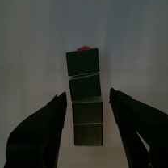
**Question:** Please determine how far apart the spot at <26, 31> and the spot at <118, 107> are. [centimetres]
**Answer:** 18 cm

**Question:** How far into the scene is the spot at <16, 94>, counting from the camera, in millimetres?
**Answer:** 228 mm

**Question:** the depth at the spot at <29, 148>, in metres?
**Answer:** 0.07 m

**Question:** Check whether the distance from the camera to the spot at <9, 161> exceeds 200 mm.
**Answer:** no

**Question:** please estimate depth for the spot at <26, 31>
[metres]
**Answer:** 0.21 m

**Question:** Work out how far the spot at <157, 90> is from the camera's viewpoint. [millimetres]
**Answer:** 207 mm

